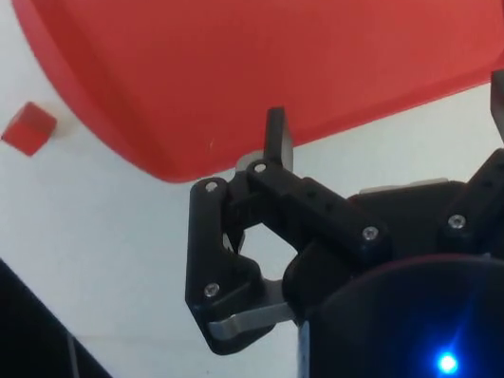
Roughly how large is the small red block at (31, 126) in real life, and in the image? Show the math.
True size ≈ 4.0 cm
Opposite edges: (17, 148), (42, 109)
Size in pixels = √((42 - 17)² + (148 - 109)²) = 46 px
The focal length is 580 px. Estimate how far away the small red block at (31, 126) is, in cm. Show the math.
Depth = focal length · true size / size in pixels = 580 · 4.0 / 46 = 50.4 cm
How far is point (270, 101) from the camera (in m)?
0.512
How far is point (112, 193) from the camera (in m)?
0.577
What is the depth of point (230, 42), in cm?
47.5
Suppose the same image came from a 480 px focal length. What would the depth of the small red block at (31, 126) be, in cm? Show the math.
Depth = focal length · true size / size in pixels = 480 · 4.0 / 46 = 41.7 cm
